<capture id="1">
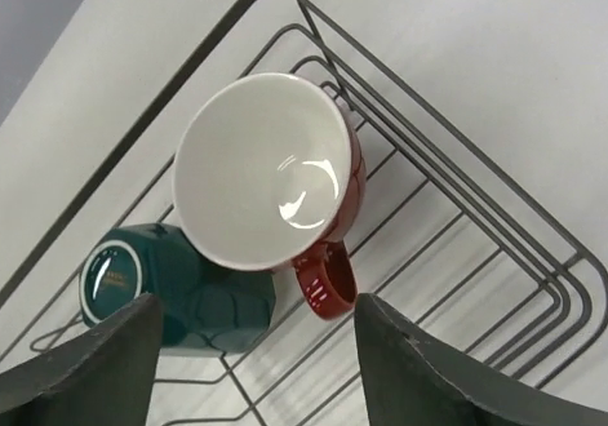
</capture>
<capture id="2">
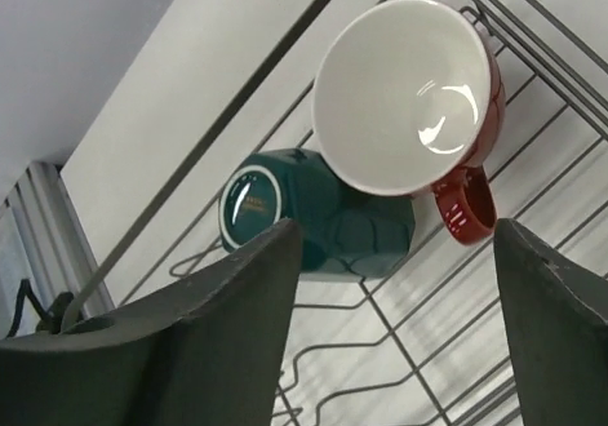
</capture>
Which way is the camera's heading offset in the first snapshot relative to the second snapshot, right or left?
right
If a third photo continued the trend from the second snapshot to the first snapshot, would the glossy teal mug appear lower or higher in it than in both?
lower
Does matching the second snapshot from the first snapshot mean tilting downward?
yes
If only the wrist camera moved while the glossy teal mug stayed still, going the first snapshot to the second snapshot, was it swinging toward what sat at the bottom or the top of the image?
the bottom
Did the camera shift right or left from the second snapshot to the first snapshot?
right
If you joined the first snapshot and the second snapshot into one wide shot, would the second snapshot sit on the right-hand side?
no
